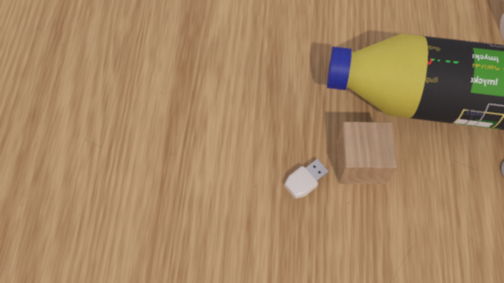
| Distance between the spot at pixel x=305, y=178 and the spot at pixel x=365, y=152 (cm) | 5 |
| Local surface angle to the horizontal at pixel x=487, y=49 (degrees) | 22 |
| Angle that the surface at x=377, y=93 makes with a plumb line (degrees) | 16 |
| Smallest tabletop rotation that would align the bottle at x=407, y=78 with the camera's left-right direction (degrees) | 9 |
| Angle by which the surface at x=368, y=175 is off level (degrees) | 90 |
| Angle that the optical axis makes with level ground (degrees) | 65 |
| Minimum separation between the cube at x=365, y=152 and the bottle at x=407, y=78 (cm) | 1 |
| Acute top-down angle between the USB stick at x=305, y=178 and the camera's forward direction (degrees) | 54 |
